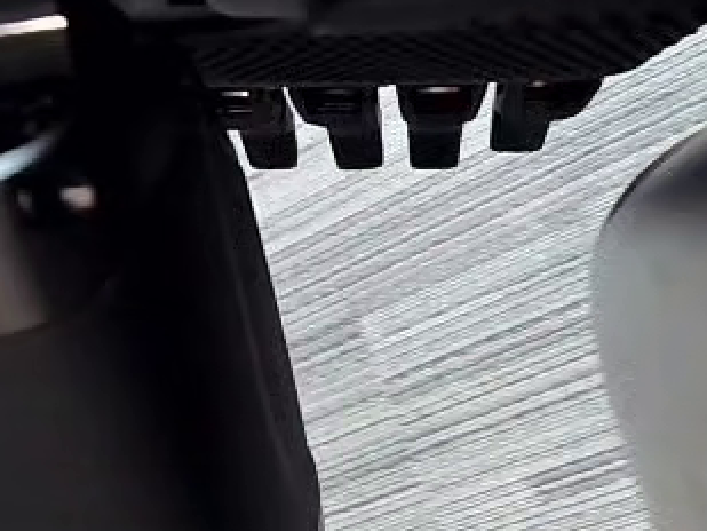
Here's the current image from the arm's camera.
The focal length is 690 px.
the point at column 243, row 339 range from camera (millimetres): 61
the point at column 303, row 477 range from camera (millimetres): 75
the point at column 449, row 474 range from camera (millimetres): 605
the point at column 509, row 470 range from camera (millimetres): 588
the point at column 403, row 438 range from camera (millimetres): 620
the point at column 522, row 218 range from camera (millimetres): 593
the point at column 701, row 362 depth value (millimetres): 127
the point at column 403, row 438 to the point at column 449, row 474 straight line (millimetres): 50
